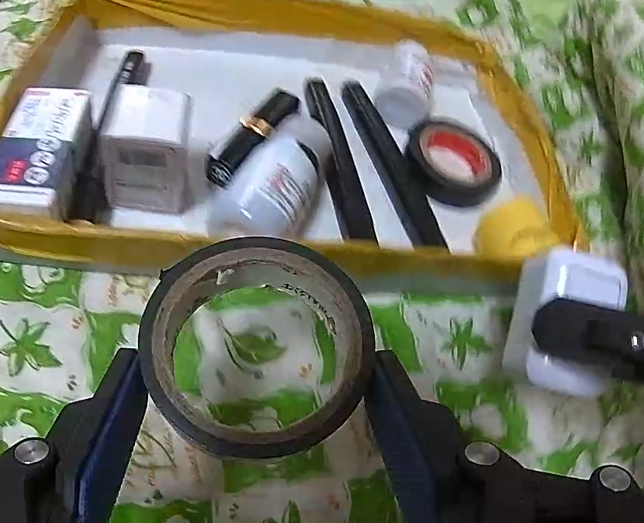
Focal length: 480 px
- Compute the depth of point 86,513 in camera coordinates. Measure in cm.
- 6.6 cm.
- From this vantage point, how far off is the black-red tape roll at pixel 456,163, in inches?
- 11.3 in.
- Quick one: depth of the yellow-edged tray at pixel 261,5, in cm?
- 27.7 cm.
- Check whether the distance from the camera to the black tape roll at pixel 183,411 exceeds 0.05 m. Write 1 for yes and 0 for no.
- 1
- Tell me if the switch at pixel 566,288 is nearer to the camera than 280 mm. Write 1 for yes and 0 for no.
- 1
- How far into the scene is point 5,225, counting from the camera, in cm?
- 15.5 cm.
